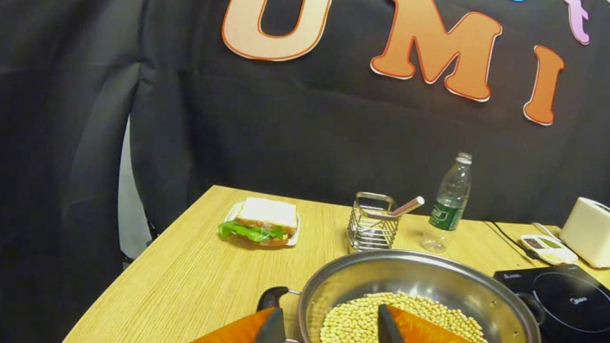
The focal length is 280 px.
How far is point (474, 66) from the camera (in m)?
0.64
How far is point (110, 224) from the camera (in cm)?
56.7
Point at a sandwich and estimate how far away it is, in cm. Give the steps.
Pixel: (267, 223)
Endpoints: (236, 217), (297, 228)
Apparent span = √((297 − 236)² + (228 − 217)²) = 62 px
Actual span ≈ 10.3 cm
Depth = focal length × actual span ÷ apparent span = 280 × 10.3 ÷ 62 = 46.5 cm
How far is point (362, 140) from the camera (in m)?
0.72
